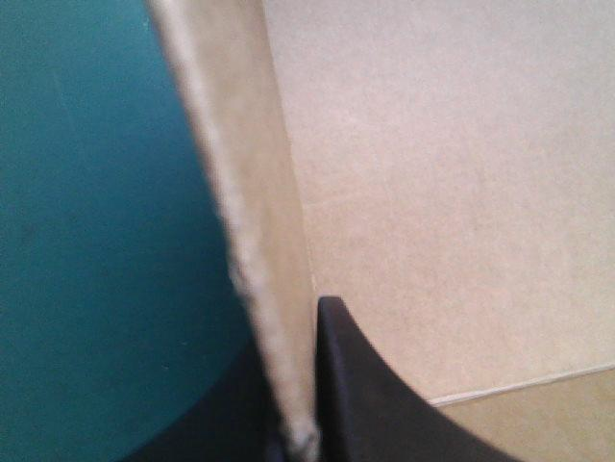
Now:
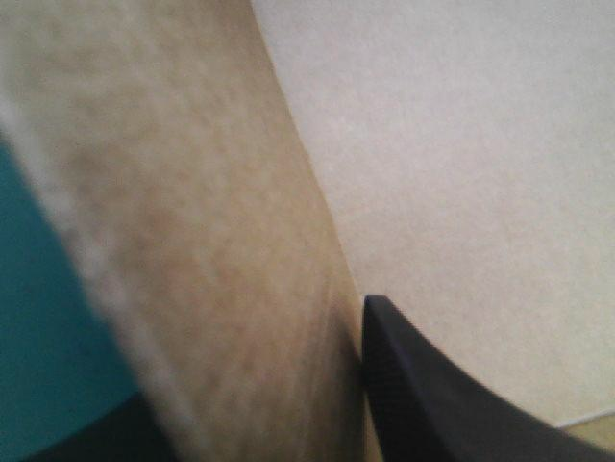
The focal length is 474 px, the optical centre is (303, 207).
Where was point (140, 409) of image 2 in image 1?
on the gripper
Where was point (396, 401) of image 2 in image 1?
on the gripper
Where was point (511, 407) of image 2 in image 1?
on the gripper
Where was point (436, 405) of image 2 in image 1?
on the gripper
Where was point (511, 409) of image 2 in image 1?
on the gripper
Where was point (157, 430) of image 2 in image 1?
on the gripper
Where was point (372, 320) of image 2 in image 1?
on the gripper
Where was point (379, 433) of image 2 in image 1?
on the gripper
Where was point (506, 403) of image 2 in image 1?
on the gripper
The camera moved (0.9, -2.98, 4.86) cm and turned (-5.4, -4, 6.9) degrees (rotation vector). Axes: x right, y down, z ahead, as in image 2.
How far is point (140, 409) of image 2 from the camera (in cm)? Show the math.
Match in image 1: it moves with the camera, so can't triangulate
Depth: about 7.1 cm
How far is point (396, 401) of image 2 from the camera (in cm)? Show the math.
Match in image 1: it moves with the camera, so can't triangulate
Depth: about 8.6 cm
